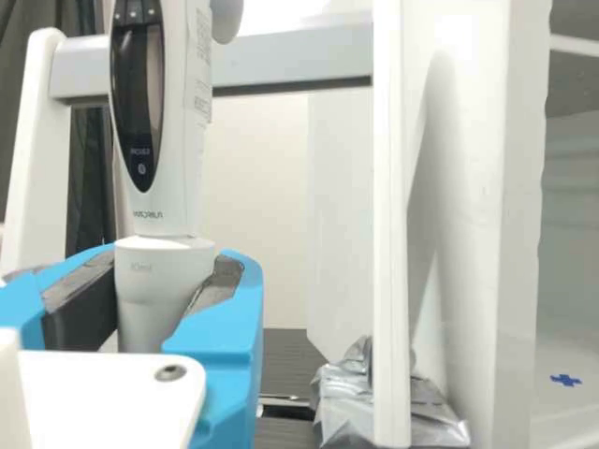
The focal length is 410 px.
The estimated depth of the pipette at (162, 281) from the camera is 10.8 centimeters.
Pixel (442, 318) has a depth from the camera of 30.3 centimeters.
Between pixel (428, 339) and pixel (73, 221), the one lying at greater depth is pixel (73, 221).
A straight line from pixel (428, 339) to pixel (121, 258) would be 26.9 centimeters long.
The distance of pixel (73, 221) from pixel (548, 30) is about 133.7 centimeters.
Measured from the camera, the closer of pixel (121, 258) and pixel (548, 30) is pixel (121, 258).
Relative to the camera, pixel (261, 255) sits at a depth of 117.5 centimeters.
The range from the camera to pixel (376, 273) is 25.4 centimeters.
